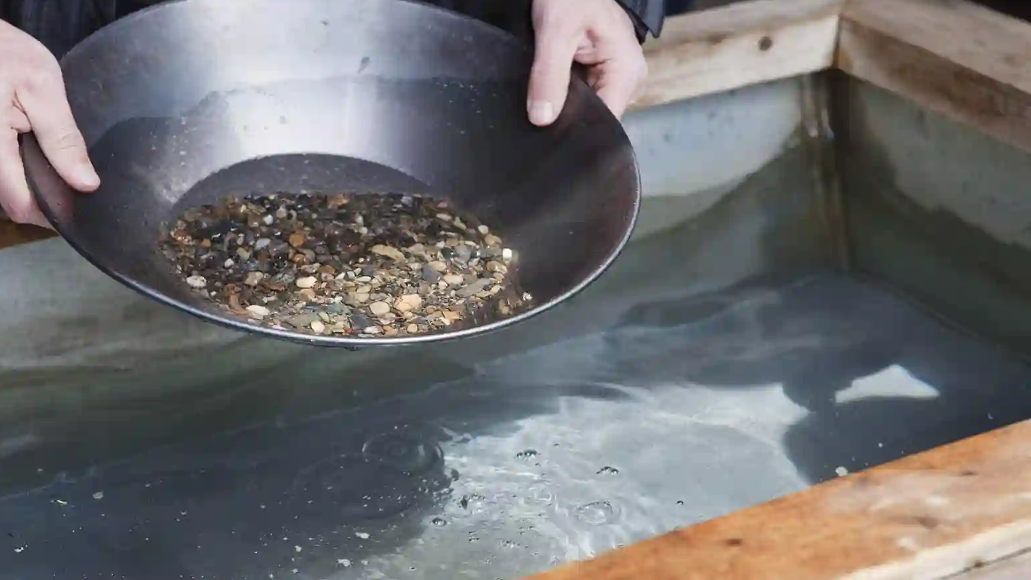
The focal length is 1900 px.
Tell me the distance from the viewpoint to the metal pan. approx. 45.0 in
